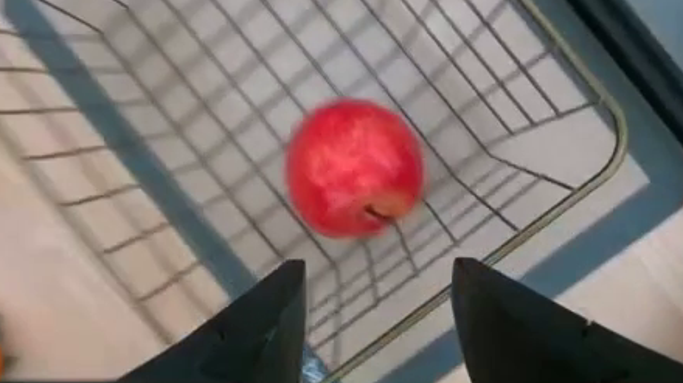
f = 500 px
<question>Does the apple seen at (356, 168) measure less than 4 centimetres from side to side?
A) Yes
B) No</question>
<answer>B</answer>
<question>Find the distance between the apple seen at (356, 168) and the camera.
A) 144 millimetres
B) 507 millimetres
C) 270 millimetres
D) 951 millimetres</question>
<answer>C</answer>
